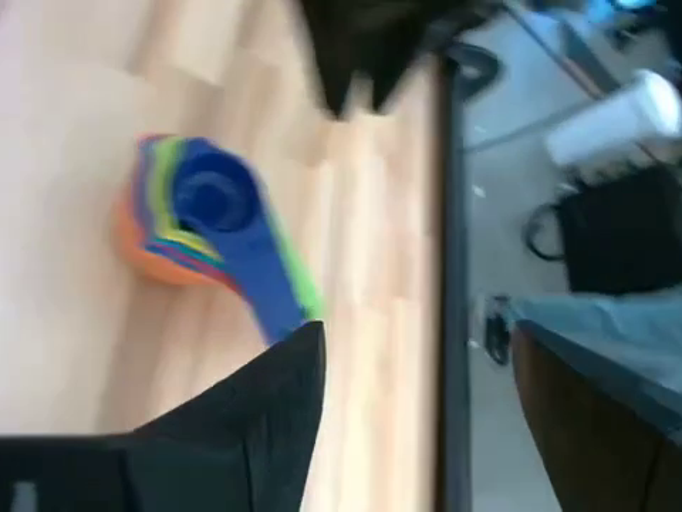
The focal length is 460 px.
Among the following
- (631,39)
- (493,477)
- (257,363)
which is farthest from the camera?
(631,39)

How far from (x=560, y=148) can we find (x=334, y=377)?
2647 mm

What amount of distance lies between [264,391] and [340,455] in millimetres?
313

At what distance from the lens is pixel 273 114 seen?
0.40 metres

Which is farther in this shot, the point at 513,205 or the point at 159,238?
the point at 513,205

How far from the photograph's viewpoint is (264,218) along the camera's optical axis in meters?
0.28

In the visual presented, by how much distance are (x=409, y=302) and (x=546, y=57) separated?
316.9cm

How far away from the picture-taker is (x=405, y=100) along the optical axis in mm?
518

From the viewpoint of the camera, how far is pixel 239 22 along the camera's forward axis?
0.41m

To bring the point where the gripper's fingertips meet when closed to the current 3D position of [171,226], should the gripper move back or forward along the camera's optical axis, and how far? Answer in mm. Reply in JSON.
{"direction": "forward", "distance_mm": 146}

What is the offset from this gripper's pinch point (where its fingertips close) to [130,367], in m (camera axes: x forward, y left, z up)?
(0.179, 0.146, -0.048)

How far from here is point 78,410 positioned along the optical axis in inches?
10.46

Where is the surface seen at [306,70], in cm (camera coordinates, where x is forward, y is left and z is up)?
(43.9, 3.2, 17.5)

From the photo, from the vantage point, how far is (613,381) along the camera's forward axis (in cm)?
7.0

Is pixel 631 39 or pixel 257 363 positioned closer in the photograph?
pixel 257 363

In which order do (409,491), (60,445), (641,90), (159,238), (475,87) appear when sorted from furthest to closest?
(641,90), (475,87), (409,491), (159,238), (60,445)

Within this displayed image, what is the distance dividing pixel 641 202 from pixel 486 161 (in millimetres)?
728

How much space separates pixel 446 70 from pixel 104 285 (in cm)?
46.0

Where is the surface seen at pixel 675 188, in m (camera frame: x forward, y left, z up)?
(2.006, -1.562, 0.316)

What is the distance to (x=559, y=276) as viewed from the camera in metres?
2.27

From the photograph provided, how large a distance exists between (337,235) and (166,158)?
0.18m

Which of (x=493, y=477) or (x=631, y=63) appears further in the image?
(x=631, y=63)

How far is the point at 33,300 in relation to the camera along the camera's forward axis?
0.27 m

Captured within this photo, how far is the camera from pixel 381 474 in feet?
1.22

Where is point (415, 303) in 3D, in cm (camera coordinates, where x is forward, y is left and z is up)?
(44.4, -7.4, -4.6)

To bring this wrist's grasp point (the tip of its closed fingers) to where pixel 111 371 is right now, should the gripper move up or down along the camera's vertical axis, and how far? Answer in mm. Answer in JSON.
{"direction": "down", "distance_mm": 49}

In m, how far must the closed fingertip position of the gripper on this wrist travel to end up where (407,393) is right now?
0.32
